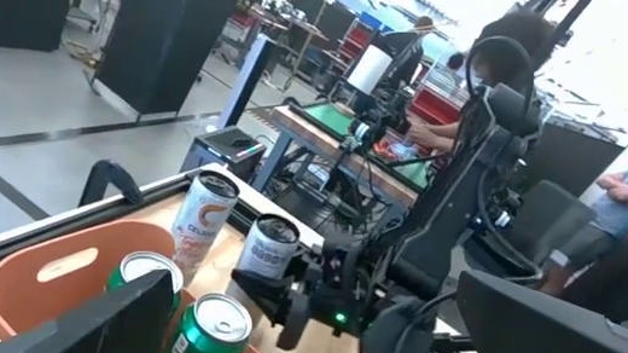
- how much further forward from the jaw tips to the green can at pixel (x=208, y=342)
Use inches.
- 6.7 inches more.
- How far must the fingertips go to be at the silver soda can at pixel (x=211, y=198)? Use inches.
- Roughly 14.2 inches.
- Give the vertical distance between the gripper's pointing direction and the green can at pixel (x=208, y=342) in the hand-mounted camera view. Use inches.
- Looks like 5.8 inches down.
- hmm, the green can at pixel (x=208, y=342)... left of my hand or right?
- Easy: left.
